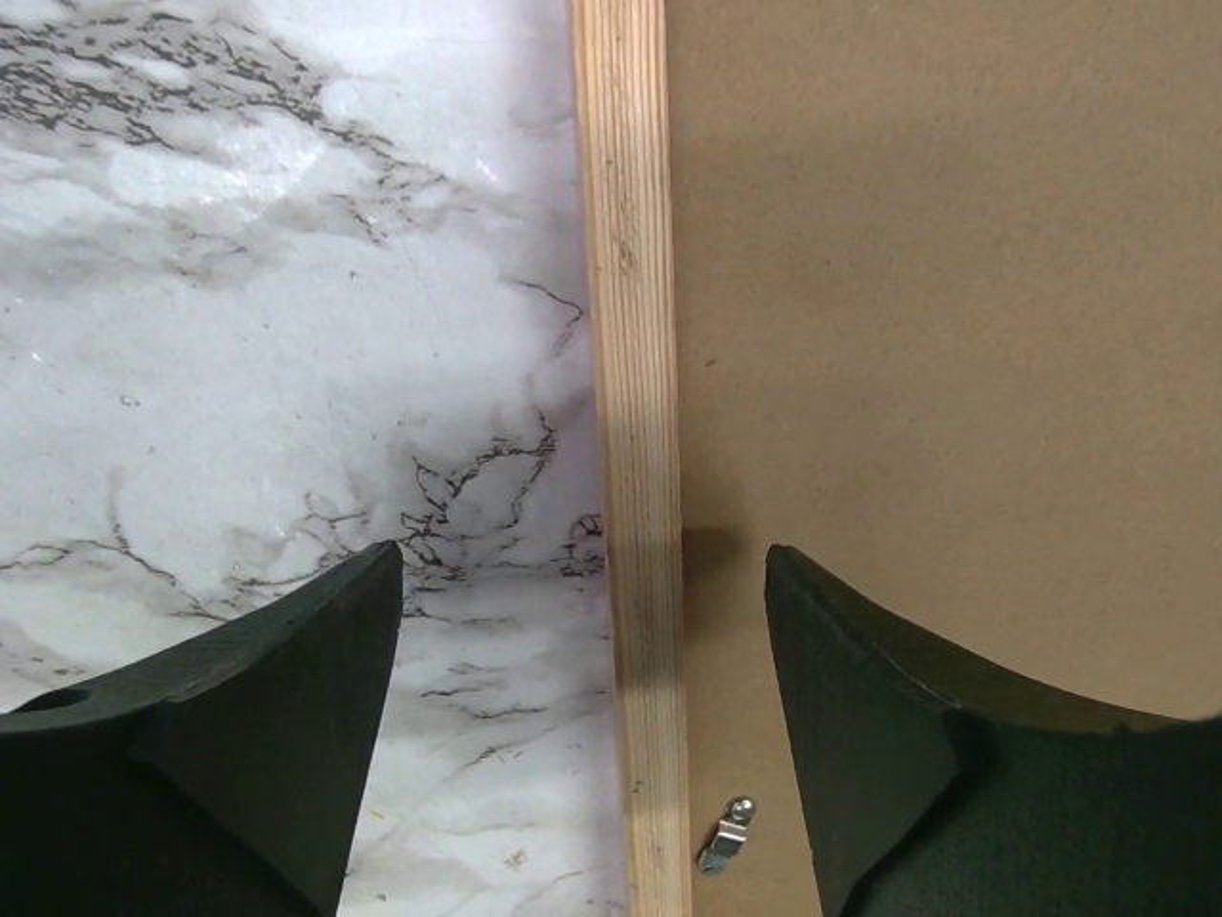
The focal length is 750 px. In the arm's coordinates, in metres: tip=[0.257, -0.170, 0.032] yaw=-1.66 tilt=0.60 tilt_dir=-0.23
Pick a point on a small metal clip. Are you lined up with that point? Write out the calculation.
Small metal clip: at (728, 839)
Where the gripper would land if lowered straight down: (578, 527)
Gap right in the image ≈ 0.035 m
Gap up in the image ≈ -0.079 m
Image right, in the arm's axes = (cos(yaw), sin(yaw)) = (cos(-1.66), sin(-1.66)) = (-0.089, -0.996)
Image up, in the arm's axes = (-sin(yaw), cos(yaw)) = (0.996, -0.089)
Move = gap right × image right + gap up × image up = 0.035 × (-0.089, -0.996) + (-0.079) × (0.996, -0.089) = (-0.082, -0.028) m
New position = tip + move = (0.257, -0.170) + (-0.082, -0.028) = (0.175, -0.198) m
Distance to move = √((-0.082)² + (-0.028)²) = 0.087 m
Lined up (within 0.02 m)? 0.087 ≥ 0.02, so no
